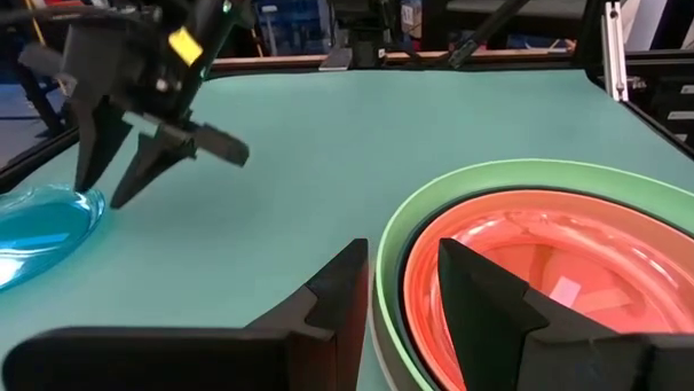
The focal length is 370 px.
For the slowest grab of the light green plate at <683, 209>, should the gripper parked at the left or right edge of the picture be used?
left
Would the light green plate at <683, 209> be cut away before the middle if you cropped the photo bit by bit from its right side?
yes
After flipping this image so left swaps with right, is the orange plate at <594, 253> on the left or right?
left
